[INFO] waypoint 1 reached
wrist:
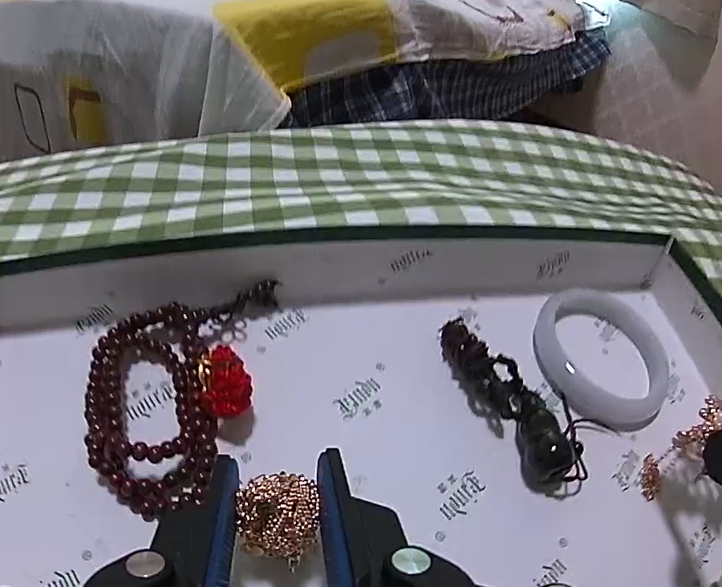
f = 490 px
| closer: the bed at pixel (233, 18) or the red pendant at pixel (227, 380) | the red pendant |
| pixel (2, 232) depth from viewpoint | 21.2 cm |
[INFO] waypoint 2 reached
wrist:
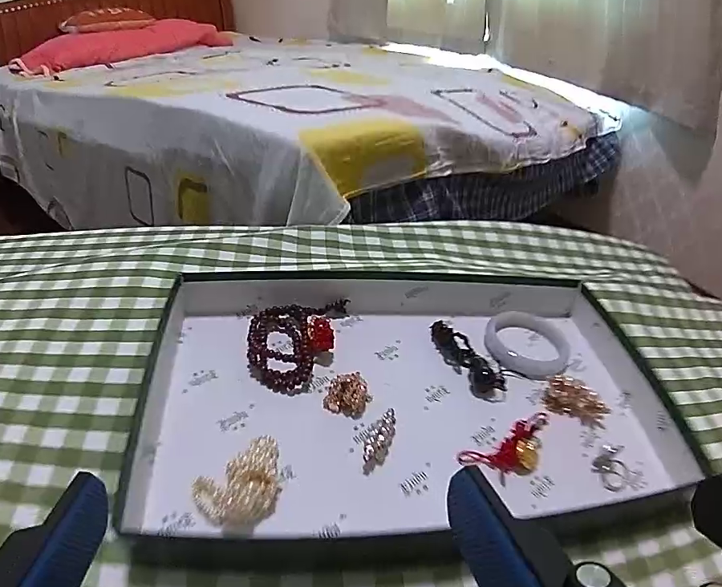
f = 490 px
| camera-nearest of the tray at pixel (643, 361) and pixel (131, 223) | the tray at pixel (643, 361) |
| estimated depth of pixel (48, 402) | 26.1 cm |
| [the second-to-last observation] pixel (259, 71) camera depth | 34.1 cm |
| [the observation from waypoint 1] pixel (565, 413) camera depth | 17.4 cm |
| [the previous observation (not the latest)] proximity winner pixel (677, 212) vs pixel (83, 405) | pixel (83, 405) |
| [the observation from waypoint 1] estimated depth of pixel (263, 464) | 14.4 cm |
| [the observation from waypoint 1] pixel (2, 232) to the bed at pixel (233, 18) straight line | 23.7 cm |
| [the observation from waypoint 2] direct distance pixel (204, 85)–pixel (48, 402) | 76.8 cm |
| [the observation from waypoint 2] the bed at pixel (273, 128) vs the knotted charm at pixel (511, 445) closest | the knotted charm |
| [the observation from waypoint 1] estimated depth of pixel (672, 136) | 132.3 cm |
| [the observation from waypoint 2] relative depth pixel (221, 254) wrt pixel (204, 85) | -41.3 cm |
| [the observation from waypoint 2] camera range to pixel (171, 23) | 188.3 cm |
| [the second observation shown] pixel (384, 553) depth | 19.5 cm |
